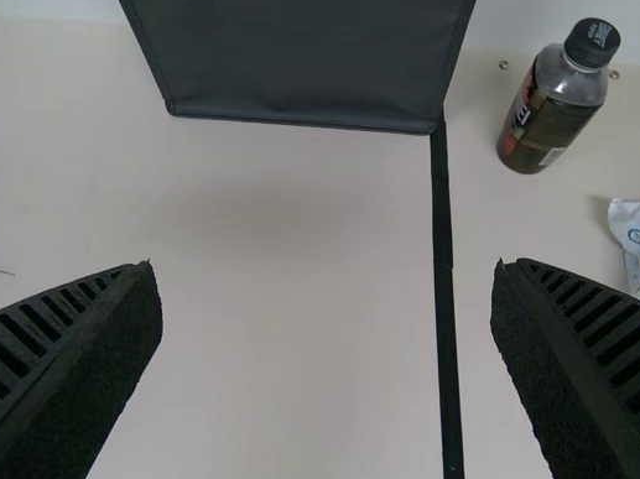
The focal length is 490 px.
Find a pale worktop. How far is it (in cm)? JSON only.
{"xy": [298, 281], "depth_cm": 45.7}
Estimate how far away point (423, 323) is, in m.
0.449
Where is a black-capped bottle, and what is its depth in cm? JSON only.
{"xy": [551, 110], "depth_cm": 43.1}
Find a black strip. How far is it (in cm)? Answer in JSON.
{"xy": [445, 306], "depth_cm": 45.7}
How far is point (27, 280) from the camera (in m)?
0.439
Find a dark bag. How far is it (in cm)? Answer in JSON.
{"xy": [298, 53], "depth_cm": 44.8}
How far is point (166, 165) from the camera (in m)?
0.499
